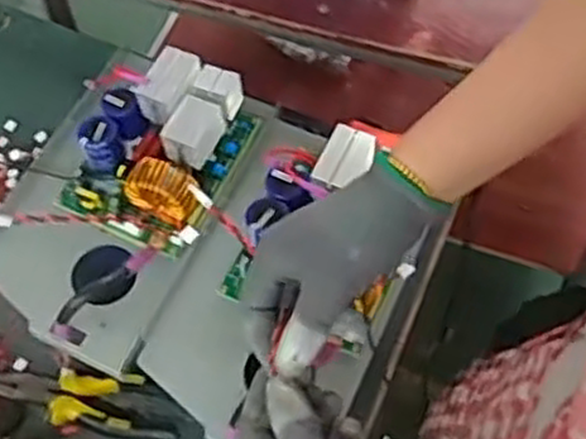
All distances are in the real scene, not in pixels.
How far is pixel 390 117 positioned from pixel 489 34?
1.775 ft

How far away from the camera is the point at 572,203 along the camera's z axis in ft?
3.92

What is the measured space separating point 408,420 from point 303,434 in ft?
3.53

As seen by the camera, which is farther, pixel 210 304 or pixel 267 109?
pixel 267 109

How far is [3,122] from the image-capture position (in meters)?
0.91

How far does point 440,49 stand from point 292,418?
1.526 ft

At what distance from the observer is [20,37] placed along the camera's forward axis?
37.26 inches

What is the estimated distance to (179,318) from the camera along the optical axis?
695 mm

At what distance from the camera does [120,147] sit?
759 mm

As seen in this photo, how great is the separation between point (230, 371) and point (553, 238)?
0.68m

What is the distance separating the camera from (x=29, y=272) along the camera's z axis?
72.5 centimetres

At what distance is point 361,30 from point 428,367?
83.0 cm

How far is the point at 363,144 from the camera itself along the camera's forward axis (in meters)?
0.69

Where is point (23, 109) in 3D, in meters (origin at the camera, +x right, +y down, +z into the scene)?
(-0.289, -0.118, 0.914)

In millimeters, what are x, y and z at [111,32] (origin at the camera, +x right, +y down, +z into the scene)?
(-334, -344, 1557)

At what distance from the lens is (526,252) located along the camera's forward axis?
1.22m

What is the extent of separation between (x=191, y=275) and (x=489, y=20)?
0.41 meters

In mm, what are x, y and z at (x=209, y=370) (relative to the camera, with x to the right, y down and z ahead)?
(-64, 113, 673)

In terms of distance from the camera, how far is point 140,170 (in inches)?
27.46
